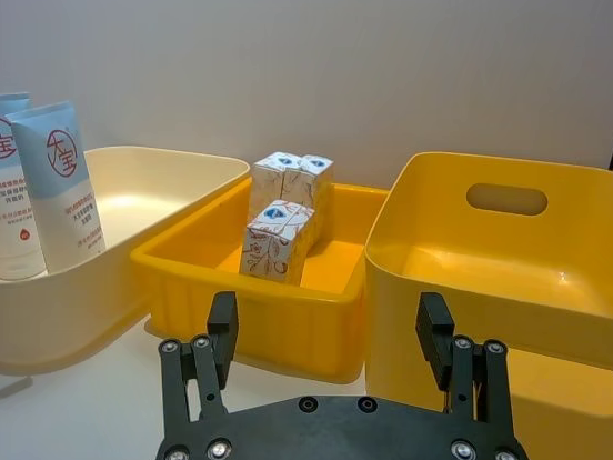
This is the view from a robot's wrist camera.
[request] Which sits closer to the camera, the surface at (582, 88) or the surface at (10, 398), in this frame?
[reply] the surface at (10, 398)
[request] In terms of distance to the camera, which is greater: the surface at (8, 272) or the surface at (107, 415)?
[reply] the surface at (8, 272)
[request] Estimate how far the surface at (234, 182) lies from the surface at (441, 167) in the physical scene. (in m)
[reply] 0.228 m
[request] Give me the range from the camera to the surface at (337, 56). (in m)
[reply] 0.480 m
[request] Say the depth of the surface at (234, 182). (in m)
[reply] 0.491 m
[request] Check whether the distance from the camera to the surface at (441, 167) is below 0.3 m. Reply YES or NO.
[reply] NO
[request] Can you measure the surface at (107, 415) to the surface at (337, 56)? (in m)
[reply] 0.405 m
